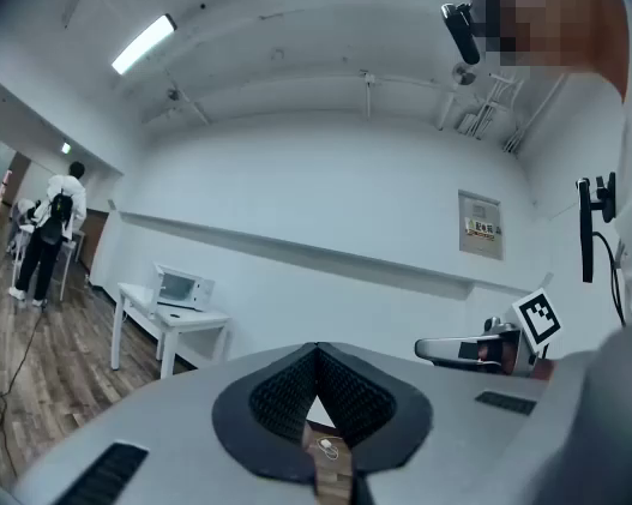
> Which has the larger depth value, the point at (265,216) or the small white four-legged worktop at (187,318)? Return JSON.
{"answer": "point at (265,216)"}
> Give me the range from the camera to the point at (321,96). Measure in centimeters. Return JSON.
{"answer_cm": 156.1}
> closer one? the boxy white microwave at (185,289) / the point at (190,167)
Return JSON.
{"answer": "boxy white microwave at (185,289)"}
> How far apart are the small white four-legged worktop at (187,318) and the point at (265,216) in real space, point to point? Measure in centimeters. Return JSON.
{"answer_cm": 96.6}
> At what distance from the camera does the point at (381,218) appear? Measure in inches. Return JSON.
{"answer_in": 51.1}
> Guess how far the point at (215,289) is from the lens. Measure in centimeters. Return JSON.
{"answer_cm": 155.5}
